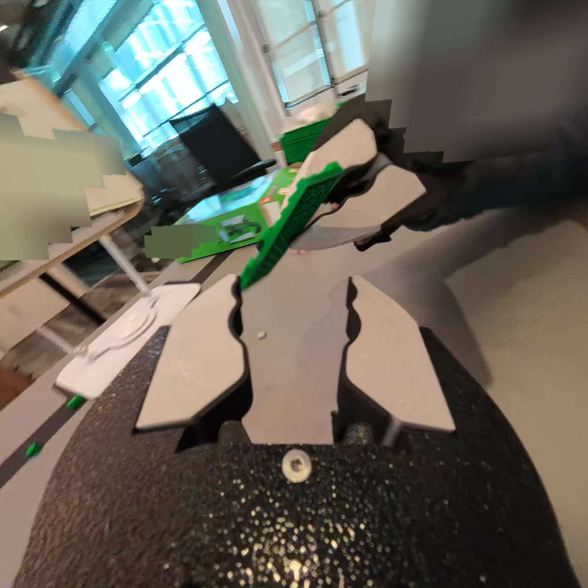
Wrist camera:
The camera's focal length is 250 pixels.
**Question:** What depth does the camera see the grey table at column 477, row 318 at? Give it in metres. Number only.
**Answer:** 0.209

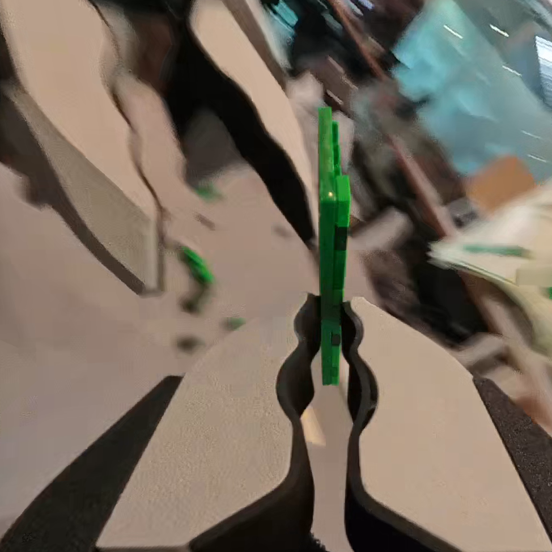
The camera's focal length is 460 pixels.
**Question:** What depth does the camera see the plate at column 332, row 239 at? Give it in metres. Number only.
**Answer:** 0.105

